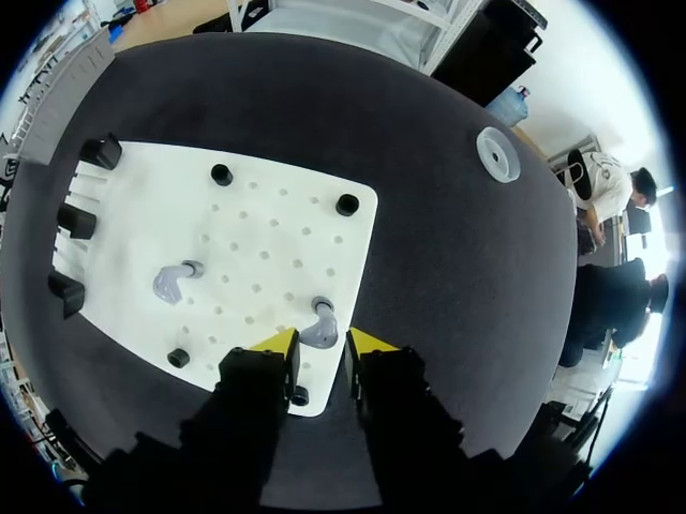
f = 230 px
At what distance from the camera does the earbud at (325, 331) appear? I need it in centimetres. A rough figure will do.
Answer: 10 centimeters
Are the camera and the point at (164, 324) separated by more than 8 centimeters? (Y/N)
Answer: Y
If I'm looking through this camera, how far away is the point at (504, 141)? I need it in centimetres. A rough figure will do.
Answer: 17 centimeters
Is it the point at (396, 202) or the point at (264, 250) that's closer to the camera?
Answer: The point at (264, 250)
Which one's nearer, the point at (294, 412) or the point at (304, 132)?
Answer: The point at (294, 412)
